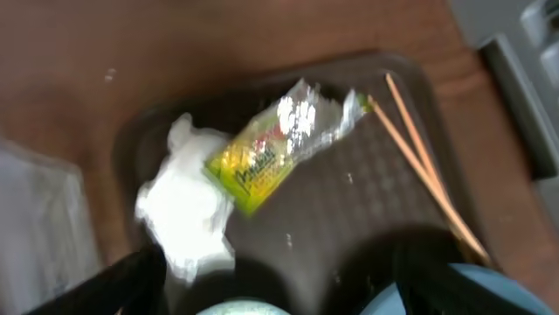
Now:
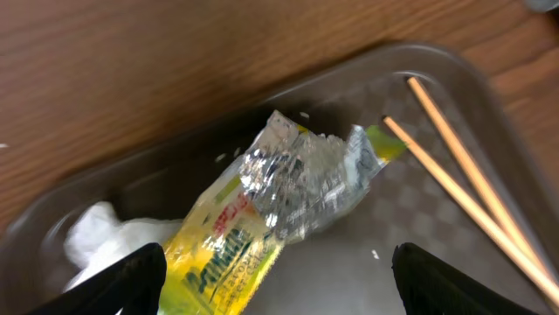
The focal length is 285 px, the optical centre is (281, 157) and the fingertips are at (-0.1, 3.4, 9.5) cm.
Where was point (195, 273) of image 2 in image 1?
[240, 171]
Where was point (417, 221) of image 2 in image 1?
[377, 162]
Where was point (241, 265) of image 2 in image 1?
[268, 172]
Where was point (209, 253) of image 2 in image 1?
[250, 161]
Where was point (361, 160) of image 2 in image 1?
[352, 109]
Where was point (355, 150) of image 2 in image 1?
[349, 103]
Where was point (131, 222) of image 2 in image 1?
[204, 131]
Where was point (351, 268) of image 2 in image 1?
[333, 184]
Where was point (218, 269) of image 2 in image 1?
[255, 172]
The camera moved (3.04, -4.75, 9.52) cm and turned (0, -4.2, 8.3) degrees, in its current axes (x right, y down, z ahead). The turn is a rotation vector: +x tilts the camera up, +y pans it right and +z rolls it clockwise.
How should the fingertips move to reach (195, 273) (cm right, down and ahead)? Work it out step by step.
Same point in image 1: (240, 171)
Lens distortion: small
Corrected for the turn = (240, 171) rotated by (0, 4.2, -8.3) degrees = (263, 175)
Shift in y = 175 - 273 = -98 px
Pixels from centre = 175 - 157 = 18 px
Depth = (focal length × move down - pixels from centre × move ahead) / shift = (285 × (-4.75) - 18 × 9.52) / (-98) = (-1353.75 - 171.36) / (-98) = -1525.11 / (-98) = 15.6 cm
Right of the camera = (x - centre x) × depth / focal length = (195 - 281) × 15.6 / 285 = -4.7 cm
Down from the camera = (y - centre y) × depth / focal length = (273 - 157) × 15.6 / 285 = 6.3 cm
From the fingertips = (right, down, depth) - fingertips = (-4.7, 6.3, 15.6) - (-0.1, 3.4, 9.5) = (-4.6, 2.9, 6.1) cm
Would the fingertips close on that exact spot? no
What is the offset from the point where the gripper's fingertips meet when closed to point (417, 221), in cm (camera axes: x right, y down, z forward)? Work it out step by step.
Same point in image 1: (377, 162)
Lens distortion: small
Corrected for the turn = (377, 162) rotated by (0, 4.2, -8.3) degrees = (401, 146)
Shift in y = 146 - 221 = -75 px
Pixels from centre = 146 - 157 = -11 px
Depth = (focal length × move down - pixels from centre × move ahead) / shift = (285 × (-4.75) - (-11) × 9.52) / (-75) = (-1353.75 - (-104.72)) / (-75) = -1249.03 / (-75) = 16.7 cm
Right of the camera = (x - centre x) × depth / focal length = (417 - 281) × 16.7 / 285 = 8.0 cm
Down from the camera = (y - centre y) × depth / focal length = (221 - 157) × 16.7 / 285 = 3.8 cm
From the fingertips = (right, down, depth) - fingertips = (8.0, 3.8, 16.7) - (-0.1, 3.4, 9.5) = (8.1, 0.4, 7.2) cm
Would the fingertips close on that exact spot? no
